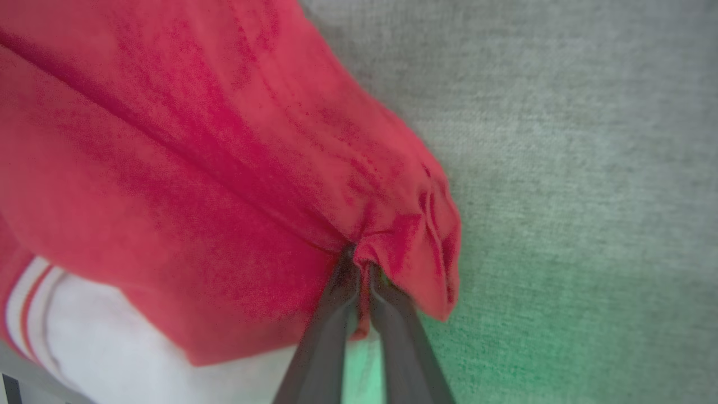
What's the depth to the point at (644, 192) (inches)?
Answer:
2.5 in
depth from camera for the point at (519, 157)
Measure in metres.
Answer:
0.073 m
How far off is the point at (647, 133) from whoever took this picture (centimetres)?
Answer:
6.1 cm
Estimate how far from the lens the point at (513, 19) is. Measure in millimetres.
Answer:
63 mm
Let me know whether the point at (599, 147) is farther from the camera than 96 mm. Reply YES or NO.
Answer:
NO
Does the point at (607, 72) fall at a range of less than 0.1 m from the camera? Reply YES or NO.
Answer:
YES
